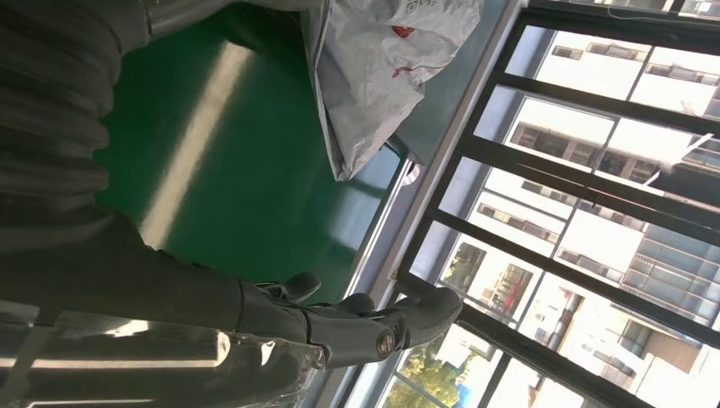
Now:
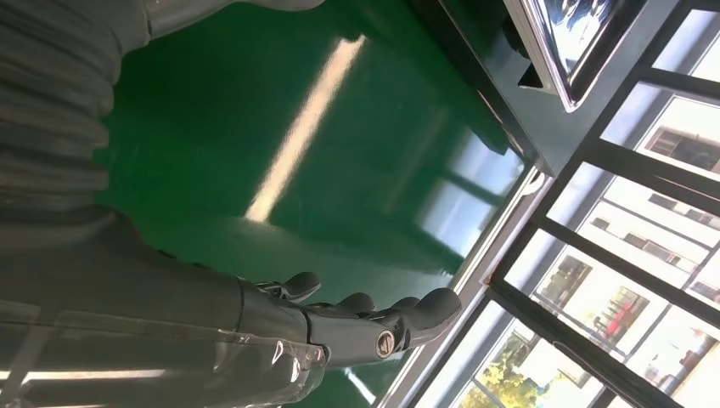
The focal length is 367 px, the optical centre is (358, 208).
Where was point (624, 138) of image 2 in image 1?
[494, 134]
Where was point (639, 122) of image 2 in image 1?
[503, 120]
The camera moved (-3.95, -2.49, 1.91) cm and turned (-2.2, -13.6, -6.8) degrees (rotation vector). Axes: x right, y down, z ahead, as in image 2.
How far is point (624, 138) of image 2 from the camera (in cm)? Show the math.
In image 1: (494, 134)
Lens distortion: small
With the camera's turn undone = (494, 134) rotated by (2.2, 13.6, 6.8) degrees = (617, 133)
Parallax in x = 617 − 624 = -7 px, too small to triangulate
Depth ≈ 218.8 cm
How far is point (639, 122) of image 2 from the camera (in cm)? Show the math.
In image 1: (503, 120)
Lens distortion: small
With the camera's turn undone = (503, 120) rotated by (2.2, 13.6, 6.8) degrees = (631, 118)
Parallax in x = 631 − 639 = -8 px, too small to triangulate
Depth ≈ 217.4 cm
